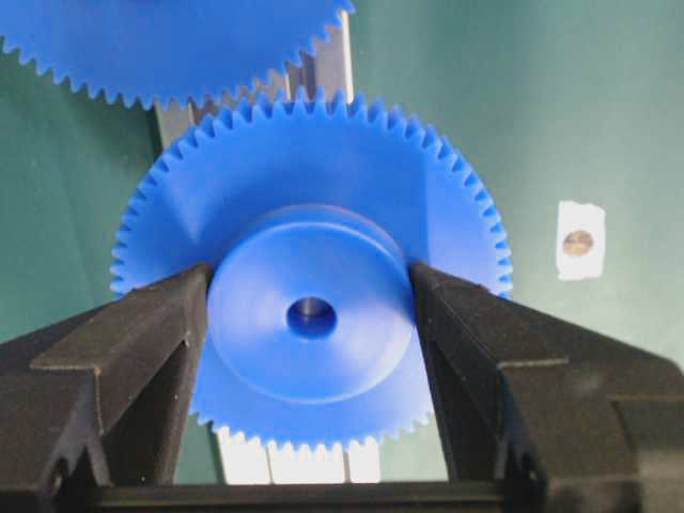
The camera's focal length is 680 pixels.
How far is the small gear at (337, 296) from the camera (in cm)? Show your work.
True span ≈ 9.4 cm
Edges: (217, 116), (419, 419)
Span in the image = √((419 - 217)² + (419 - 116)²) = 364 px
Depth = focal length × true span / span in the image = 680 × 9.4 / 364 = 17.6 cm
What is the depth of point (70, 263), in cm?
26.4
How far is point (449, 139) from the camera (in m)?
0.243
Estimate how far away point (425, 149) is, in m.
0.160
